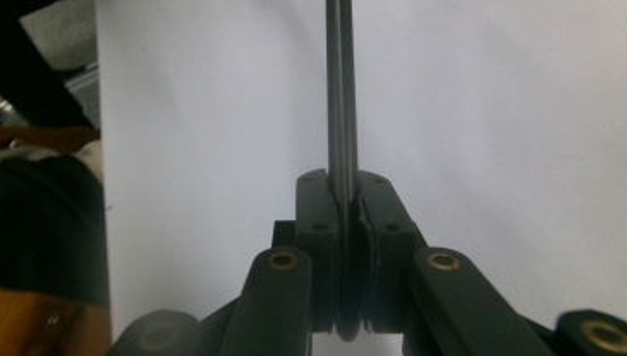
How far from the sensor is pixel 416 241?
0.242 feet

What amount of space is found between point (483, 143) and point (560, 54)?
0.201 ft

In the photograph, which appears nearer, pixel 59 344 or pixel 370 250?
pixel 370 250

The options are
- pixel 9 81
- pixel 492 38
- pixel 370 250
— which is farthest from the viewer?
pixel 9 81

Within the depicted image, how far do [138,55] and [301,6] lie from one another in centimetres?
10.7

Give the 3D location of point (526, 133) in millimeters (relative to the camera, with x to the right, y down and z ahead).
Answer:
(92, -19, 161)

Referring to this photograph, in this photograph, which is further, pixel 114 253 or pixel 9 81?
pixel 9 81

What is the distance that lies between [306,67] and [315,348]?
5.46 inches

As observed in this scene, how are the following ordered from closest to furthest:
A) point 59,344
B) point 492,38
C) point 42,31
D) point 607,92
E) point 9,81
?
1. point 607,92
2. point 492,38
3. point 59,344
4. point 9,81
5. point 42,31

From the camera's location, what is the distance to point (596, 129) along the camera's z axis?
0.16 m

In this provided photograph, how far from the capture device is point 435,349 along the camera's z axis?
0.201 feet

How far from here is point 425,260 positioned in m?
0.07

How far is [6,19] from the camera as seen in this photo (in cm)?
36.1

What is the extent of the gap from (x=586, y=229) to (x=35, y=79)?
20.18 inches

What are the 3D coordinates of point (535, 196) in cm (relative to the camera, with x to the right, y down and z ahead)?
(8.8, 0.8, 14.9)

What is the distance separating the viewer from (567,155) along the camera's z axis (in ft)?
0.50

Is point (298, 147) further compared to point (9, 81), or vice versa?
point (9, 81)

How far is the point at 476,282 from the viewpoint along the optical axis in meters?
0.06

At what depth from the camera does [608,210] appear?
141mm

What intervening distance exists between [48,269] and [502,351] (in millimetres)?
272

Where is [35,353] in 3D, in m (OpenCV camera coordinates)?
(-0.152, 0.096, 0.200)

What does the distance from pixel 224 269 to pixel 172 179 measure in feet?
0.18

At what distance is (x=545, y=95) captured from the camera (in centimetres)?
16.8
